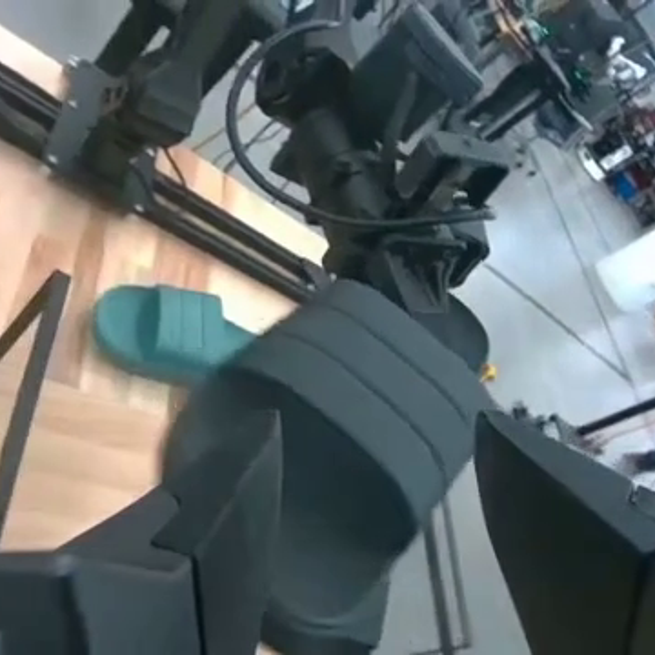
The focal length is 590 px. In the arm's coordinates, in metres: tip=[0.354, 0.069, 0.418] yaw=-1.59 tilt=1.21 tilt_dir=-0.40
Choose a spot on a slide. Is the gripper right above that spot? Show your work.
Slide: at (350, 428)
Where the gripper would land: left of the image
Error right in the image ≈ 0.057 m
Error up in the image ≈ 0.049 m
Image right, in the arm's axes = (cos(yaw), sin(yaw)) = (cos(-1.59), sin(-1.59)) = (-0.019, -1.000)
Image up, in the arm's axes = (-sin(yaw), cos(yaw)) = (1.000, -0.019)
Move = error right * image right + error up * image up = 0.057 * (-0.019, -1.000) + 0.049 * (1.000, -0.019) = (0.048, -0.058) m
Target = tip + move = (0.354, 0.069) + (0.048, -0.058) = (0.402, 0.011) m
Distance to move = sqrt(0.048^2 + (-0.058)^2) = 0.075 m
Lined up (within 0.02 m)? 0.075 >= 0.02, so no
